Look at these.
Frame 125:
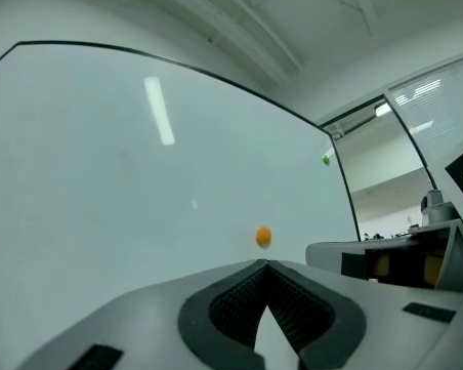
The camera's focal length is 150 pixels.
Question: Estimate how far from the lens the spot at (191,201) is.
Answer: 23.2 cm

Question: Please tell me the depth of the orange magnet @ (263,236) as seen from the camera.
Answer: 25.1 cm

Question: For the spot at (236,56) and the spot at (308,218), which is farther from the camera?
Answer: the spot at (236,56)

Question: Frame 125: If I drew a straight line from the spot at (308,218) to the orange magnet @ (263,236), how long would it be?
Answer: 13.1 cm

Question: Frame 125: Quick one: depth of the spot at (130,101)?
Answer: 25.1 cm

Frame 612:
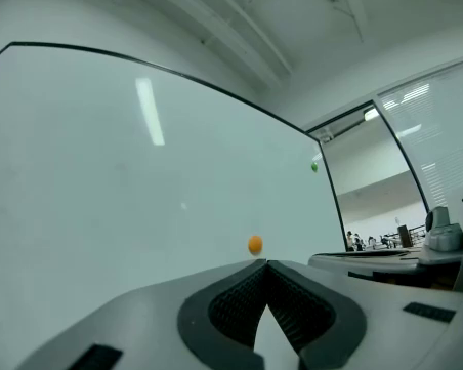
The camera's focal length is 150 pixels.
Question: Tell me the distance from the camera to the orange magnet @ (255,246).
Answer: 27.1 cm

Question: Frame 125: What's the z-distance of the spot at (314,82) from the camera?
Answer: 142.0 cm

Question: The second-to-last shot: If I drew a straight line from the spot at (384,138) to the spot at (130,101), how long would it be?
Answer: 373.5 cm

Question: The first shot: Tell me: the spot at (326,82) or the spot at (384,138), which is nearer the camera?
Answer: the spot at (326,82)

